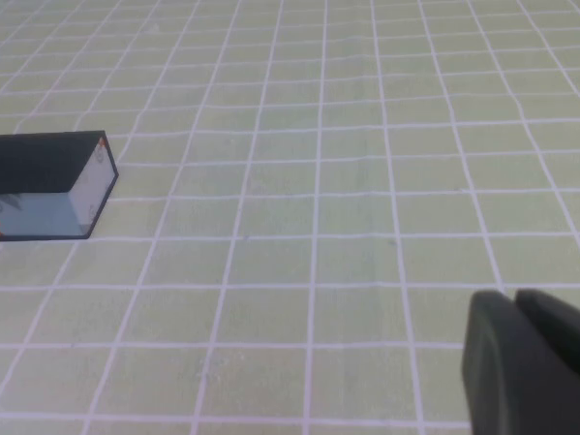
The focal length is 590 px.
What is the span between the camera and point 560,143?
41.1cm

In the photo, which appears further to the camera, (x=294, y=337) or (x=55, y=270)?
(x=55, y=270)

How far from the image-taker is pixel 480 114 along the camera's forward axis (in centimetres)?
44.6

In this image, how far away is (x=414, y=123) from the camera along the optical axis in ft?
1.461

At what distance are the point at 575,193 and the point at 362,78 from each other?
207mm

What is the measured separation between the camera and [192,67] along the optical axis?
21.43 inches

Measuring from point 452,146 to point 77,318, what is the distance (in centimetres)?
27.1

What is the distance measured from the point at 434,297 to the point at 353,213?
0.081m

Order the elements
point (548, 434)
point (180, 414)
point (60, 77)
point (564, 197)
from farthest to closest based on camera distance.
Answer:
point (60, 77) > point (564, 197) > point (180, 414) > point (548, 434)

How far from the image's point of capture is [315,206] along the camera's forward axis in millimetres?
378

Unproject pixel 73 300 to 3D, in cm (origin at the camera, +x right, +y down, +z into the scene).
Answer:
(-12.0, 4.6, 32.7)

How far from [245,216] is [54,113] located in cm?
22.6

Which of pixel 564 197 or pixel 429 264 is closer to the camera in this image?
pixel 429 264

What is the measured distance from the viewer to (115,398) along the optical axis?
0.276 metres

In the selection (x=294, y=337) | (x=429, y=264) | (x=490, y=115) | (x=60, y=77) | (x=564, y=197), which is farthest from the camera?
(x=60, y=77)

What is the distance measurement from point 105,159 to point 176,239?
0.084 meters

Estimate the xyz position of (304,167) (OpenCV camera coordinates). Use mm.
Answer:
(10, -35, 412)

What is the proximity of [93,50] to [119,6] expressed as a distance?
122mm

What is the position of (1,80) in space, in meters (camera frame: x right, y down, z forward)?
(-0.268, -0.127, 0.554)

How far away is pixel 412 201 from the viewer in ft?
1.231

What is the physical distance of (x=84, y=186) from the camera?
1.193ft

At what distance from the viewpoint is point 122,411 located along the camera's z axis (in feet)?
0.887

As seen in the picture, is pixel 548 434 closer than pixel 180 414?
Yes
